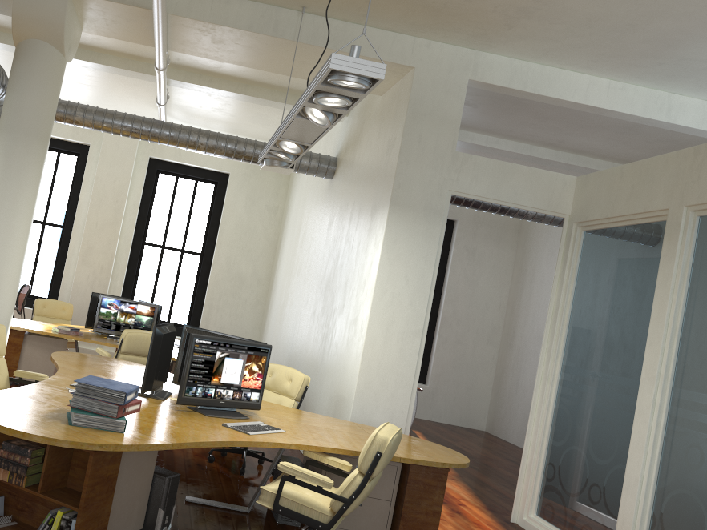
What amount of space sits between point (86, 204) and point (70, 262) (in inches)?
44.8

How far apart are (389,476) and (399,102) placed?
381 centimetres

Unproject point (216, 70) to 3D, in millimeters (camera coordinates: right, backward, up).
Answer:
(-1751, -8990, 2522)

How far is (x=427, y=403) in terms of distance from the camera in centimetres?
1441

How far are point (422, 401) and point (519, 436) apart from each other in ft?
6.12

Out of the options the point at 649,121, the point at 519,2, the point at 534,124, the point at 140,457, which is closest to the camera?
the point at 140,457

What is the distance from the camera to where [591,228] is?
23.8 feet

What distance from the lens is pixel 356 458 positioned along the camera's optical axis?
533 centimetres

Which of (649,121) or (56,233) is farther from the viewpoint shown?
(56,233)

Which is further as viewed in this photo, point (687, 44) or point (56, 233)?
point (56, 233)

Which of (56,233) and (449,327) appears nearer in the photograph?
(449,327)

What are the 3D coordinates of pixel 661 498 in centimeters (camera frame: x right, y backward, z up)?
(217, -573, -169)

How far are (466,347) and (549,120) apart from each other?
251 inches

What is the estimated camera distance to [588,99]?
7605mm

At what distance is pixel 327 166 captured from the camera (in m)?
9.79

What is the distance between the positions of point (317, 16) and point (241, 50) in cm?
90

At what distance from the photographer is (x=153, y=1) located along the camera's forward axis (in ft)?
19.8

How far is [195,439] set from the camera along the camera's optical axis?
4.05m

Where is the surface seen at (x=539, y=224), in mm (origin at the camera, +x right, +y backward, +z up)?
(3394, -14325, 766)

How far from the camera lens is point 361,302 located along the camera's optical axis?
24.0 ft

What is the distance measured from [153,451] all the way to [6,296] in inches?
124

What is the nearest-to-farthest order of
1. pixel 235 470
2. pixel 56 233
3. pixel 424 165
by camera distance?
pixel 235 470, pixel 424 165, pixel 56 233

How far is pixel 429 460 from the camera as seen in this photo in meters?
5.22
